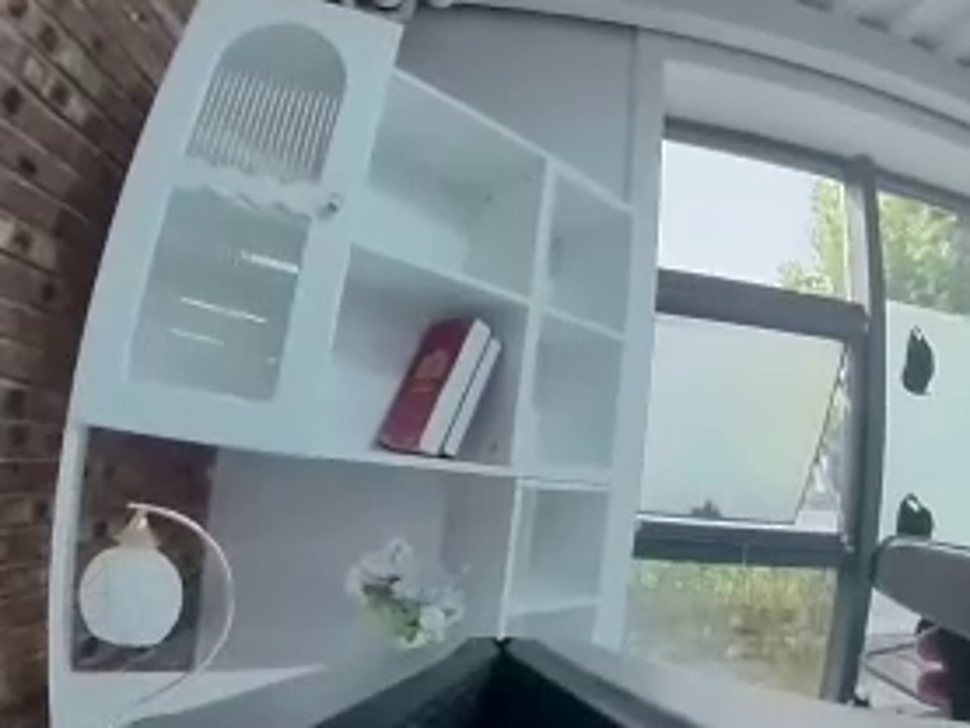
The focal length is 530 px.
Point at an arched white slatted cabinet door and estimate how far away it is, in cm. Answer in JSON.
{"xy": [264, 120], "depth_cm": 66.5}
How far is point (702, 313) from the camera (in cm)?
177.6
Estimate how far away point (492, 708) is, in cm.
9.7
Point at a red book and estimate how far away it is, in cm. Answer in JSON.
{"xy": [439, 383], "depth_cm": 95.4}
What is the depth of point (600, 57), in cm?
158.4
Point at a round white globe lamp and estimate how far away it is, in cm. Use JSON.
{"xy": [131, 593], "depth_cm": 54.3}
